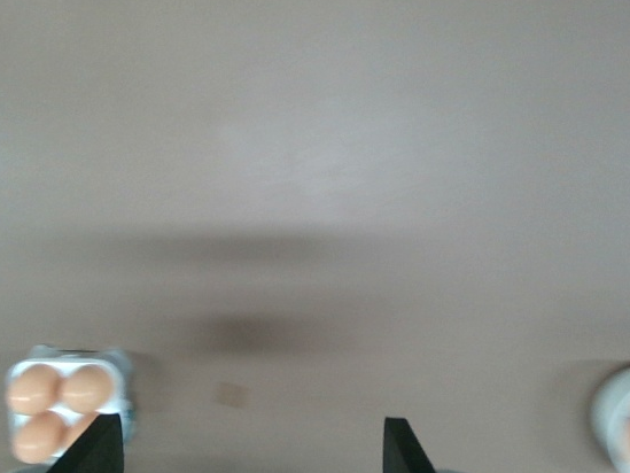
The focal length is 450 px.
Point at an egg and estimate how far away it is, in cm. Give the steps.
Pixel: (32, 392)
Endpoints: (19, 375), (49, 405)
Apparent span = √((49 − 19)² + (405 − 375)²) = 42 px
True span ≈ 3.7 cm
Distance = focal length × true span / apparent span = 450 × 3.7 / 42 = 39.6 cm
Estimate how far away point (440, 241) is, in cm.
41.6
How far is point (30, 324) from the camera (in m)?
0.43
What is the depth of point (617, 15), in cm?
38.5
